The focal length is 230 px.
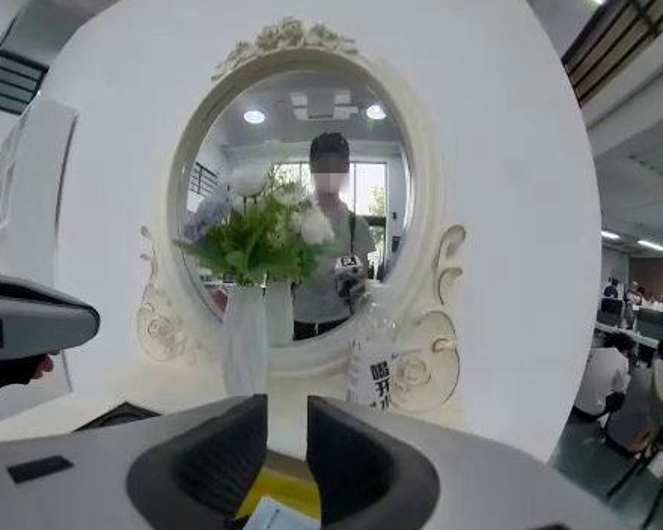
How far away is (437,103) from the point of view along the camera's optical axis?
0.355m

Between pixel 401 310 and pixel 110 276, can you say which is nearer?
pixel 401 310

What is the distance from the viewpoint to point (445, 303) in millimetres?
343

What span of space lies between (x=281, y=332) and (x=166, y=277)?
10.35 inches

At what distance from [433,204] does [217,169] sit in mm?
419

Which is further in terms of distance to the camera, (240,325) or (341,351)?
(341,351)

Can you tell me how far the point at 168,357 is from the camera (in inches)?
15.37

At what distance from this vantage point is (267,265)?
0.959ft

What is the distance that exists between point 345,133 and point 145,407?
61.5cm

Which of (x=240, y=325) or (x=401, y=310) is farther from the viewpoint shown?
(x=401, y=310)

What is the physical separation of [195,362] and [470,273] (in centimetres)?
53.8

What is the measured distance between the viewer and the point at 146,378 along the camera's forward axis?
1.105 feet

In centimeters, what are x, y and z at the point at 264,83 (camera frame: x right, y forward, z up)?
(-13.1, 42.6, 40.9)

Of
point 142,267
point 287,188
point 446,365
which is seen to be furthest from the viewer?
point 142,267

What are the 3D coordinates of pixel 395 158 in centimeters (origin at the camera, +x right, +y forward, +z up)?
(11.6, 38.9, 18.6)

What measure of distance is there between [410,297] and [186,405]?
16.22 inches

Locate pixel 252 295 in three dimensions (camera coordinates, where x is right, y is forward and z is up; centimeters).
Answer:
(-11.1, 30.4, -4.3)

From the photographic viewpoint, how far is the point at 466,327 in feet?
1.133

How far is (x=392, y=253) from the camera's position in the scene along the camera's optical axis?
37.8 cm

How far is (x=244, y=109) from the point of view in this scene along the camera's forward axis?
43.2 cm

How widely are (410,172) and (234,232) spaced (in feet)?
0.942

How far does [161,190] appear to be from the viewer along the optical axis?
38.9 centimetres

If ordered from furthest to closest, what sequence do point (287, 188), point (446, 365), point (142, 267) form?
1. point (142, 267)
2. point (446, 365)
3. point (287, 188)
